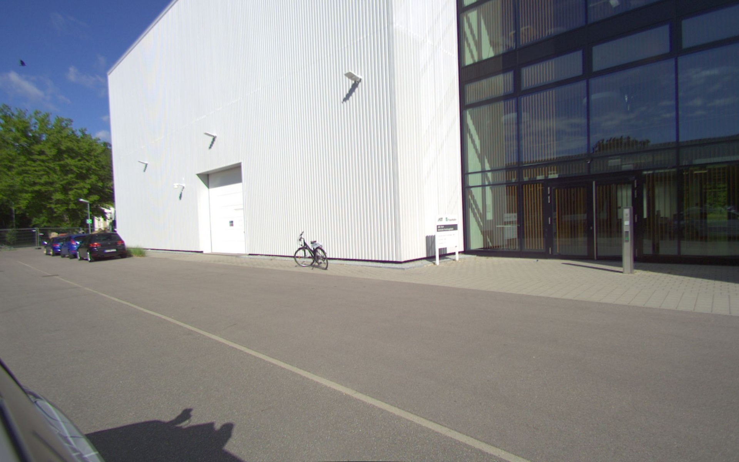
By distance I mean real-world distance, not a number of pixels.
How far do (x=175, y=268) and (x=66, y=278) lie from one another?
372cm

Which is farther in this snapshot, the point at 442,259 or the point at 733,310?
the point at 442,259

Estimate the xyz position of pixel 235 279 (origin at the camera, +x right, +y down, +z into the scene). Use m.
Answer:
(-3.70, 1.39, 11.07)

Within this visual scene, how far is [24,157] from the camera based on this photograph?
140 ft

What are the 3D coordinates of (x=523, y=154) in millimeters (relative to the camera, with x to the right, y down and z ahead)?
(5327, -2454, 12827)

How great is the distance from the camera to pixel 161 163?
81.9 ft

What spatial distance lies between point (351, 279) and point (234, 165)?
12791mm

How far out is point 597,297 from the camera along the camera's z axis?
6354 millimetres

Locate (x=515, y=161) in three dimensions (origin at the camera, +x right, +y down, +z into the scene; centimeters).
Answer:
(519, -227, 1313)

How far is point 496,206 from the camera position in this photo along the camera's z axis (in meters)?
16.7

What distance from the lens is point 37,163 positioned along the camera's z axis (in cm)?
4536

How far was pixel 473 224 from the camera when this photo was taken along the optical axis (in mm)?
15098

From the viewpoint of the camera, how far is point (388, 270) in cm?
1080

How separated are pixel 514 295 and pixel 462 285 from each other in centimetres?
143

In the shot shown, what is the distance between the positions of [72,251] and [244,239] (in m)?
12.4

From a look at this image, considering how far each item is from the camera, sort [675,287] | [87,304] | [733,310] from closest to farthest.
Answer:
[733,310], [675,287], [87,304]

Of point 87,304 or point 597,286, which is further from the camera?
point 87,304

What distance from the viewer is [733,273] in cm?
793

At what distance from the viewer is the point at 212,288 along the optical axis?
9.53 metres

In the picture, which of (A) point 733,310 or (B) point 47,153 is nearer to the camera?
(A) point 733,310

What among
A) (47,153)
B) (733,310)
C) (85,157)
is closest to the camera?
(733,310)

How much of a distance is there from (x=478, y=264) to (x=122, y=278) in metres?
11.7

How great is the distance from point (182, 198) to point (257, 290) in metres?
16.6
